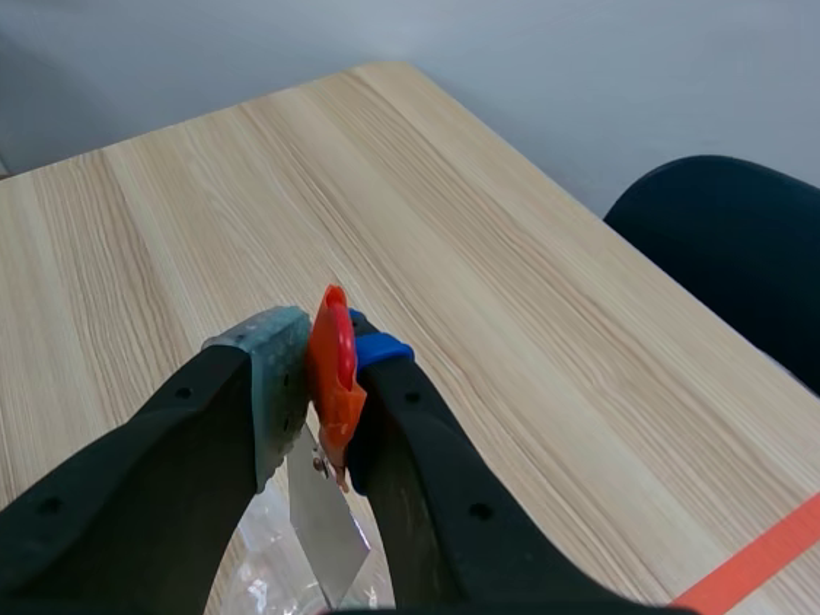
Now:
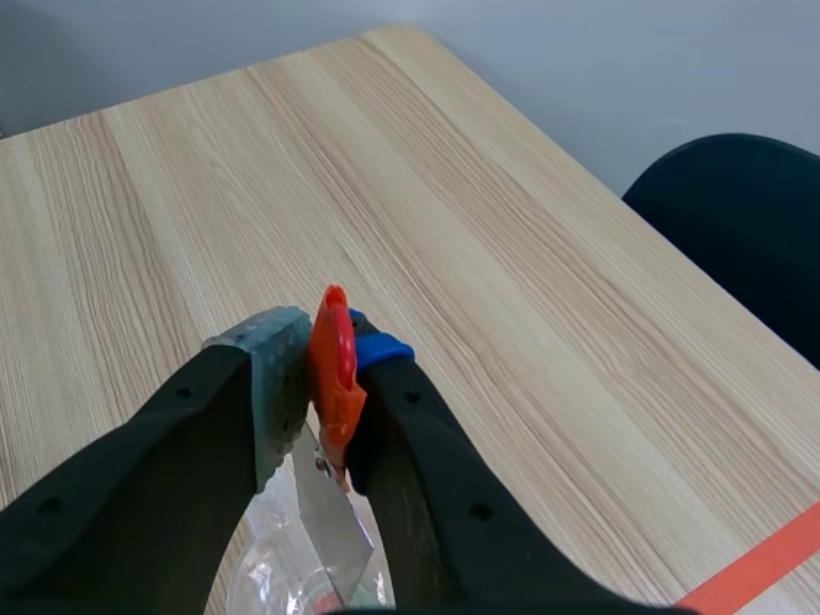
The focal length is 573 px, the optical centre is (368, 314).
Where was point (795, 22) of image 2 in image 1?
[764, 49]
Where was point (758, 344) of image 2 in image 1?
[736, 356]
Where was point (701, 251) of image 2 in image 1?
[680, 268]
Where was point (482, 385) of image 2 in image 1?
[470, 402]
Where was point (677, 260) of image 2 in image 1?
[657, 277]
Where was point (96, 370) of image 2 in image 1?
[98, 397]
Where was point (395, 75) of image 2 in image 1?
[383, 107]
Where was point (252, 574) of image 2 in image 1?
[248, 589]
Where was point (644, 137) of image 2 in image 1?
[627, 160]
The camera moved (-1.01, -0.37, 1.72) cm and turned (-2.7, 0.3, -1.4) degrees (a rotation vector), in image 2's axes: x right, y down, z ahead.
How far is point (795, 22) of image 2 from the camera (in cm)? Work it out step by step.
In image 1: (764, 49)
Lens distortion: too large to triangulate
Depth ≈ 63.5 cm
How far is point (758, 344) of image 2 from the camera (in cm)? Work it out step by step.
In image 1: (736, 356)
Lens distortion: small
With the camera's turn undone = (736, 356) rotated by (2.7, -0.3, 1.4) degrees = (730, 338)
Parallax in x = 730 - 758 = -28 px
Pixels from centre = 730 - 368 = 362 px
Depth = (focal length × move right - pixels from centre × move ahead) / parallax = (573 × (-1.01) - 362 × 1.72) / (-28) = (-578.73 - 622.64) / (-28) = -1201.37 / (-28) = 42.9 cm
